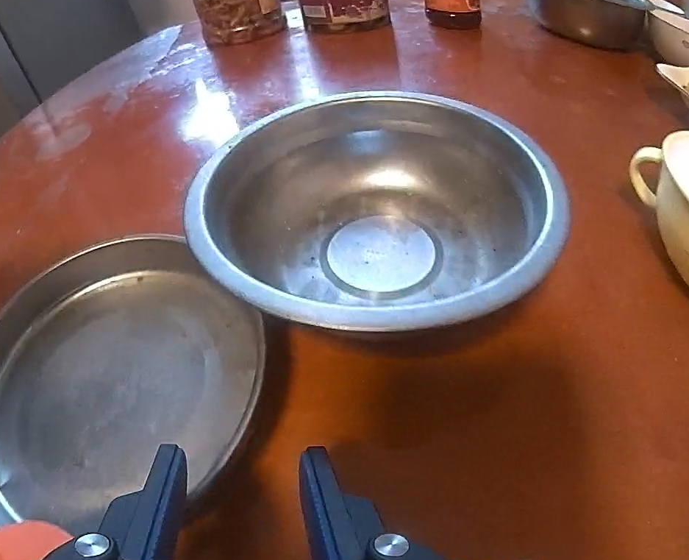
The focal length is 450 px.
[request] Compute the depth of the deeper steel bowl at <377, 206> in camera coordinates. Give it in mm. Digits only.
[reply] 220
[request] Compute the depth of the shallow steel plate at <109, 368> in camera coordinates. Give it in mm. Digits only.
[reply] 165
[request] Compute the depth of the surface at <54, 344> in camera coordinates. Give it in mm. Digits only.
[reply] 173
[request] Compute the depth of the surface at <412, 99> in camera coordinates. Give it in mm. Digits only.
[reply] 211
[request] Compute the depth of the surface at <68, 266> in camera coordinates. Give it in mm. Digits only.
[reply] 186
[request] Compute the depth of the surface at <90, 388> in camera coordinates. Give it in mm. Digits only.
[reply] 159
